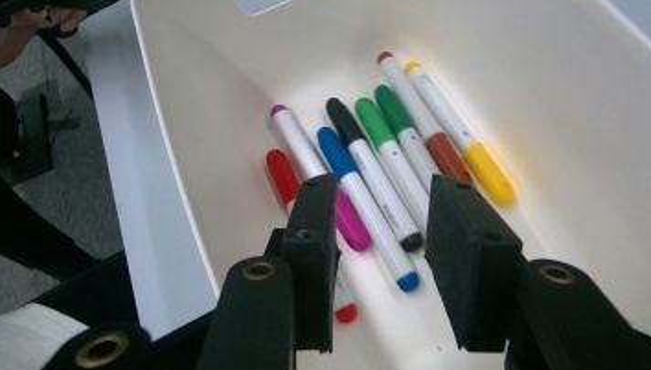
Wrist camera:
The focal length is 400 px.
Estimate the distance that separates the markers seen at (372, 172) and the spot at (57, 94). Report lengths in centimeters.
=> About 145.4 cm.
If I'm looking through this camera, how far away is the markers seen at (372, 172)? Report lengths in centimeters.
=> About 27.8 cm.
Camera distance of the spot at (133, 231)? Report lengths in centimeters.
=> About 31.8 cm.
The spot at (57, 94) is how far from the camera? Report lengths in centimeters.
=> About 136.2 cm.
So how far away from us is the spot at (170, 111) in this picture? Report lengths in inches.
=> About 7.0 in.
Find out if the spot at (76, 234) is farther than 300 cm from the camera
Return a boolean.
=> False
